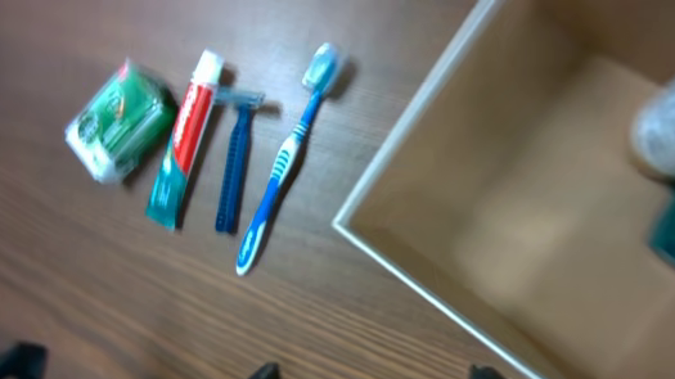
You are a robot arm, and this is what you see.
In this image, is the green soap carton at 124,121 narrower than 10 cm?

yes

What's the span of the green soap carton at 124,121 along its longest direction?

9.4 cm

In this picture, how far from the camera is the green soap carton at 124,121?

33.4 cm

